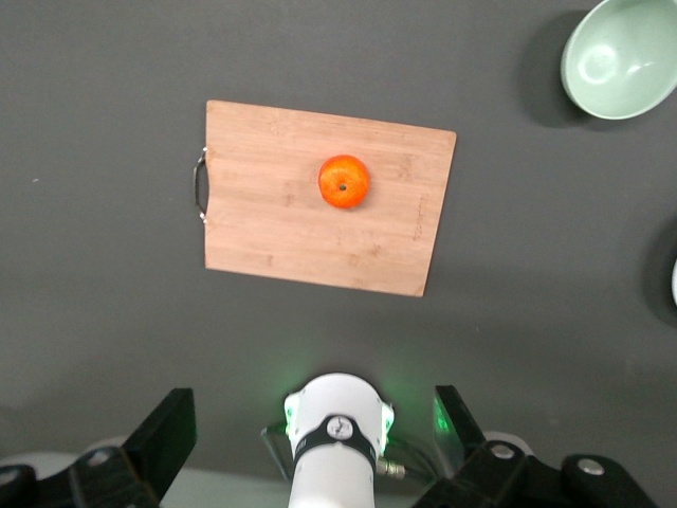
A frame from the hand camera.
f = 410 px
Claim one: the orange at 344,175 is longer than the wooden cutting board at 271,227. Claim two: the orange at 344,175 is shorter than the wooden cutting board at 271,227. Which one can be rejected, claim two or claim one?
Claim one
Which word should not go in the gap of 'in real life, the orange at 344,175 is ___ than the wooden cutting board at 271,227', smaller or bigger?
Bigger
